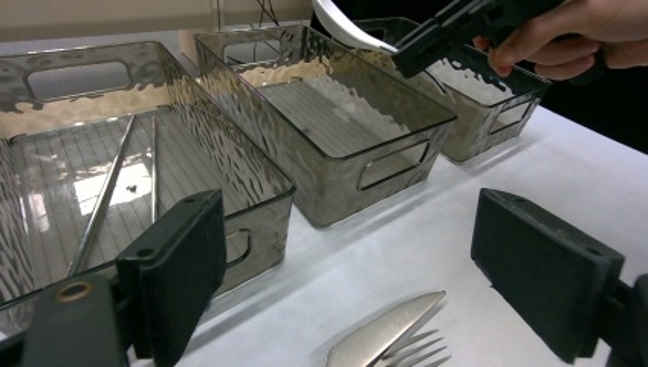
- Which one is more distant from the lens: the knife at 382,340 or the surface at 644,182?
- The surface at 644,182.
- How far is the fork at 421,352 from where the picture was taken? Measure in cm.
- 21.6 cm.
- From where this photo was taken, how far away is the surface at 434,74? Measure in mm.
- 533 mm.
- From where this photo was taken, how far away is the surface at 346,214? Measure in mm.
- 291 mm.
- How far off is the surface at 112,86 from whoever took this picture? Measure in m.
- 0.361 m.
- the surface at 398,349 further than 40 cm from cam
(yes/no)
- No.
